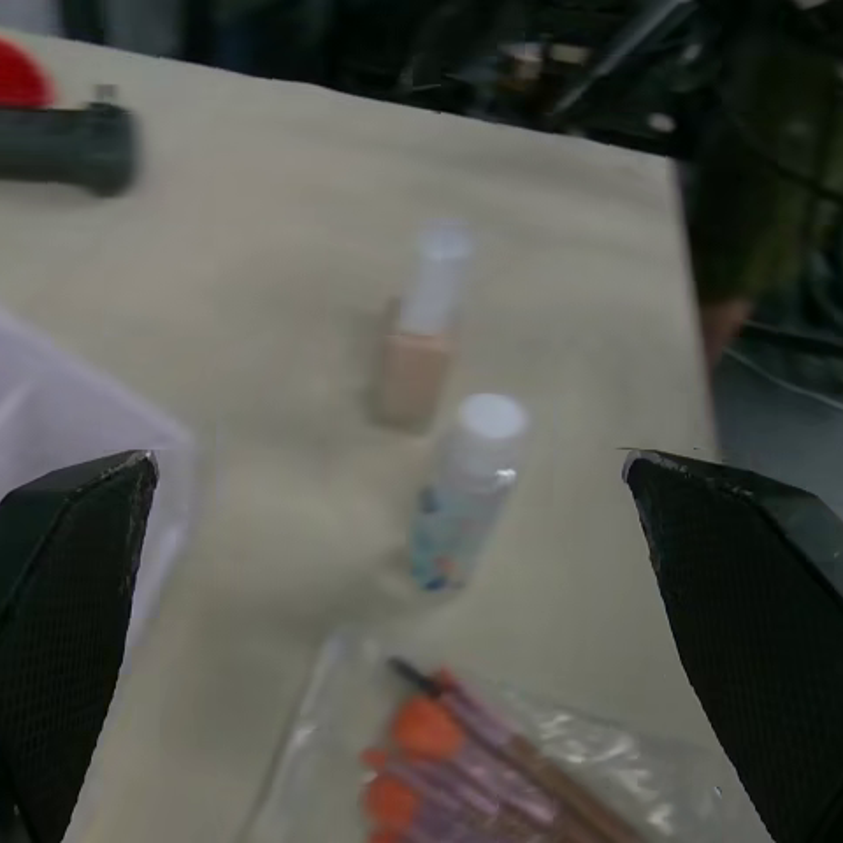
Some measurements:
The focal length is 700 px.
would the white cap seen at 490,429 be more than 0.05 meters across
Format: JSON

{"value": false}

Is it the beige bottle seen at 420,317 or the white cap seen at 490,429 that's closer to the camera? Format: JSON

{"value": "white cap"}

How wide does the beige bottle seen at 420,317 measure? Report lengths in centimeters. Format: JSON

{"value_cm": 3.0}

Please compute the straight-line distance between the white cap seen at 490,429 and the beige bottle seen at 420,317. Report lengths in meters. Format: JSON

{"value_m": 0.099}

